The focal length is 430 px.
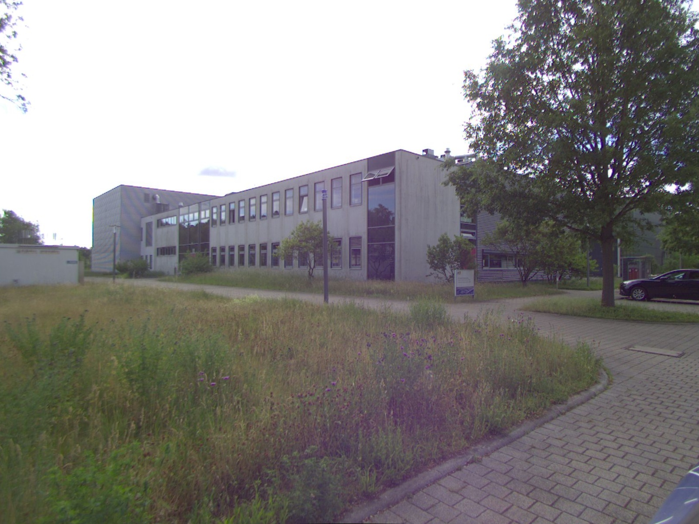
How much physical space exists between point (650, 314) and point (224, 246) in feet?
118

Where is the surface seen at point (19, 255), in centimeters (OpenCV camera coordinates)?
(-2029, -41, 2683)

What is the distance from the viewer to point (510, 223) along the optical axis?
45.9 feet

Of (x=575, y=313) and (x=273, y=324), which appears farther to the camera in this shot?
(x=575, y=313)

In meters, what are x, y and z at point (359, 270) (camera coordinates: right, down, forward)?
(0.62, 0.50, 27.63)

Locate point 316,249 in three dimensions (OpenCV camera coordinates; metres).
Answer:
(-1.96, -0.73, 25.20)

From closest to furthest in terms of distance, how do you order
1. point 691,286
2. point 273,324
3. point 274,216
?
1. point 273,324
2. point 691,286
3. point 274,216

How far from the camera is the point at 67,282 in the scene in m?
23.5

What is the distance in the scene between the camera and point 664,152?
11.5m

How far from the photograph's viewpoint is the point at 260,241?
1452 inches

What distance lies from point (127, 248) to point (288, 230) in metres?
37.6

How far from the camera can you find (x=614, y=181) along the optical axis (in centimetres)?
1216

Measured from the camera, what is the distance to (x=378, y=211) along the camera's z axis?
91.2 ft

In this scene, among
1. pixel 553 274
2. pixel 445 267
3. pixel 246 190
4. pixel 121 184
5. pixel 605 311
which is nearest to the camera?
pixel 605 311

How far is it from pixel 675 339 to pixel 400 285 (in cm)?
1207

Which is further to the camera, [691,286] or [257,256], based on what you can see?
[257,256]

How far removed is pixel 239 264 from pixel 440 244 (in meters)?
21.9

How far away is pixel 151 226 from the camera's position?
189 feet

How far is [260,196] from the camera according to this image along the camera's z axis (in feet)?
121

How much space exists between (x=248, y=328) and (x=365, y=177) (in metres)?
21.5

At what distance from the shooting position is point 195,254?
38999 millimetres

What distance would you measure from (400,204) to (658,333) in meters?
16.5

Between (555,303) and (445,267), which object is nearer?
(555,303)
